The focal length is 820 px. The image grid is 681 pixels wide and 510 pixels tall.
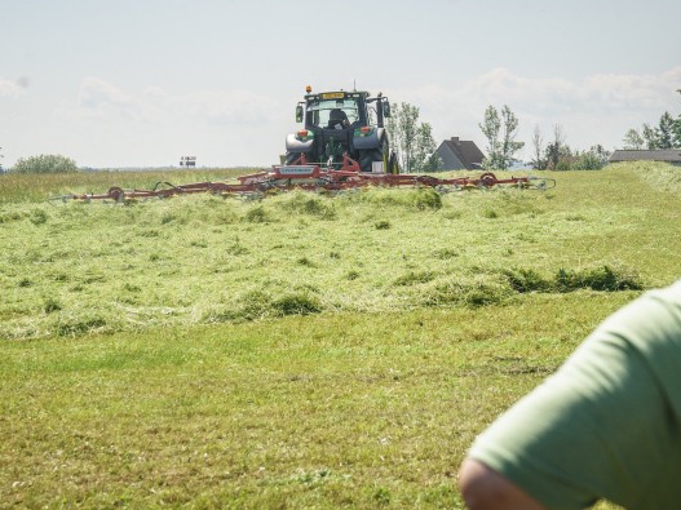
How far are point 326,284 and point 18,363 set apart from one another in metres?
3.67

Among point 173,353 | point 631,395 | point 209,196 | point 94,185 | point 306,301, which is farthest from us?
point 94,185

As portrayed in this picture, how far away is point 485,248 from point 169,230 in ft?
19.8

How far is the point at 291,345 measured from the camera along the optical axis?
712cm

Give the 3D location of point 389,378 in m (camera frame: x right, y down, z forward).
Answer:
(0.35, 0.89, 5.94)

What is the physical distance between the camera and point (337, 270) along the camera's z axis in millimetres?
10340

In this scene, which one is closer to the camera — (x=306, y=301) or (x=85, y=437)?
(x=85, y=437)

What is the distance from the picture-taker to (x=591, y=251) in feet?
37.4

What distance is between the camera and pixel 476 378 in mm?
5843

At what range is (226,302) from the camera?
8672 mm

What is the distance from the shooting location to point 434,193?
17.4 metres

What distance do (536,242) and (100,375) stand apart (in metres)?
7.74

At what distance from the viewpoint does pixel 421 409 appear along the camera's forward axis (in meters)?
5.24

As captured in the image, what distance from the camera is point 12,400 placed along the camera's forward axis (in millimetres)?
5736

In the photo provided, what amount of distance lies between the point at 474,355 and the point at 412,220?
879cm

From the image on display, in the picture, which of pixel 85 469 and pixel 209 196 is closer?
pixel 85 469

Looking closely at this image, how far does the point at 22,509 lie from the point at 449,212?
12.5 metres

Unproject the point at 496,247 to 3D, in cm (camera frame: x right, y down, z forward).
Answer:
(220, -11, 1155)

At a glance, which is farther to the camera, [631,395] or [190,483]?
[190,483]

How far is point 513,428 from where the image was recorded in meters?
1.19

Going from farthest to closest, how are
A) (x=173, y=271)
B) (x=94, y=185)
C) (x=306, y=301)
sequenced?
(x=94, y=185), (x=173, y=271), (x=306, y=301)

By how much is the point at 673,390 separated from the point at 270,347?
602 centimetres

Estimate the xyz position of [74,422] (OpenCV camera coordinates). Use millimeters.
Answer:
(-1700, 1071, 5214)
